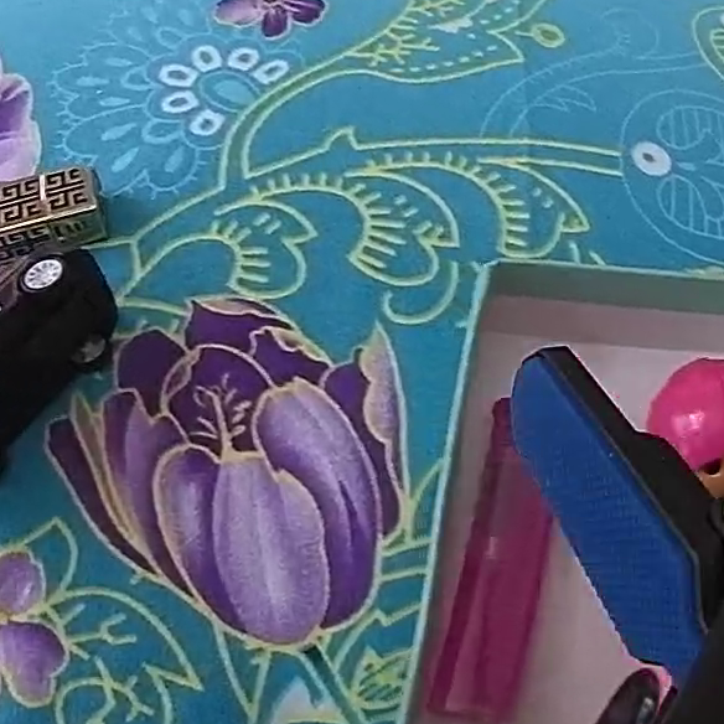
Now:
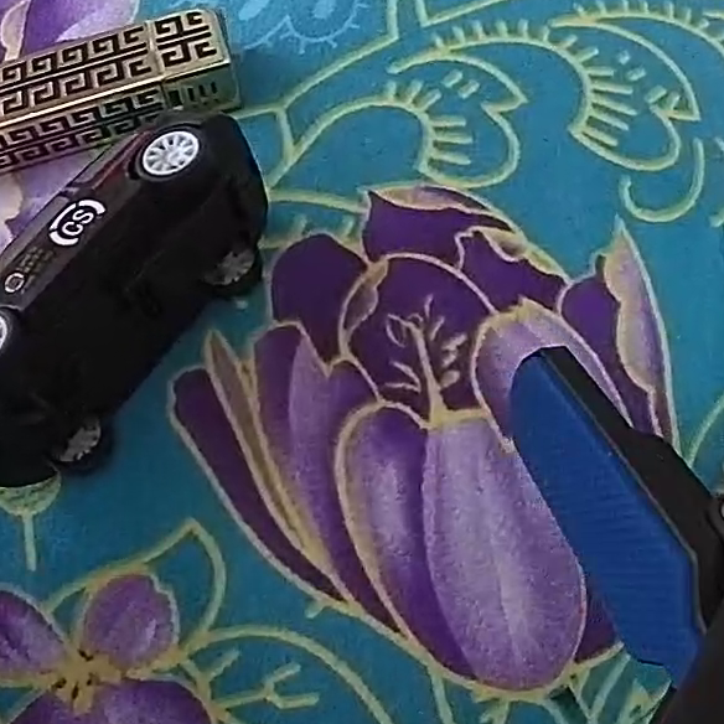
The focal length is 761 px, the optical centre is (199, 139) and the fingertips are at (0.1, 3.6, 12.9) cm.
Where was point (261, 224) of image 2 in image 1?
[112, 322]
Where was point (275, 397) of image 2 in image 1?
[116, 438]
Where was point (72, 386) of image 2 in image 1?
out of view
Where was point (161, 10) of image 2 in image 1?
[54, 163]
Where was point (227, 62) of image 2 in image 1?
[95, 207]
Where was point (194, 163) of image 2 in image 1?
[58, 281]
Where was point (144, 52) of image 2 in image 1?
[37, 198]
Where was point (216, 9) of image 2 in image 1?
[92, 166]
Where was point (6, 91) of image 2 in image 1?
out of view
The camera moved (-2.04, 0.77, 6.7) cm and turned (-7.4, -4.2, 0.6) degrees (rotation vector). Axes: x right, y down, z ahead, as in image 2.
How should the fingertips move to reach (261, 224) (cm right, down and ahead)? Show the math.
In image 1: (112, 322)
Lens distortion: small
With the camera's turn undone = (112, 322) rotated by (7.4, 4.2, -0.6) degrees = (171, 220)
Disparity in x = 171 − 261 = -90 px
Pixels from centre = 171 − 199 = -28 px
Depth = (focal length × move right − pixels from centre × move ahead) / disparity = (761 × (-2.04) − (-28) × 6.7) / (-90) = (-1552.44 − (-187.6)) / (-90) = -1364.84 / (-90) = 15.2 cm
Right of the camera = (x − centre x) × depth / focal length = (261 − 199) × 15.2 / 761 = 1.2 cm
Down from the camera = (y − centre y) × depth / focal length = (224 − 139) × 15.2 / 761 = 1.7 cm
From the fingertips = (right, down, depth) − fingertips = (1.2, 1.7, 15.2) − (0.1, 3.6, 12.9) = (1.1, -1.9, 2.3) cm
Would closing now pinch that exact spot? no
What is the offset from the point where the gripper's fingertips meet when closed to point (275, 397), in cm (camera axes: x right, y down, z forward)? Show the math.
In image 1: (116, 438)
Lens distortion: too large to triangulate
Depth ≈ 12.8 cm
Right of the camera ≈ 1.3 cm
Down from the camera ≈ 4.5 cm
From the fingertips = (right, down, depth) − fingertips = (1.3, 4.5, 12.8) − (0.1, 3.6, 12.9) = (1.2, 0.9, -0.1) cm
Would closing now pinch that exact spot? yes
